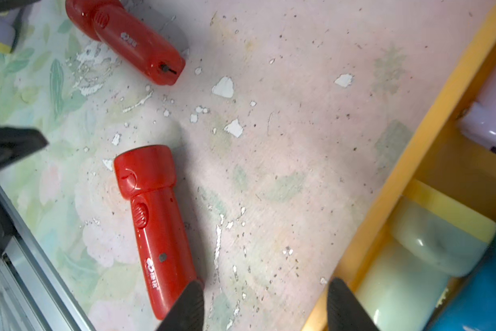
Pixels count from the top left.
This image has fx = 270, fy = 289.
Distance, please: fingertips to the yellow tray at x=485, y=180. I need it in millimeters. Number only.
157
Distance, please: fingertips to the red flashlight at x=98, y=14. I need it in millimeters. Number only.
256
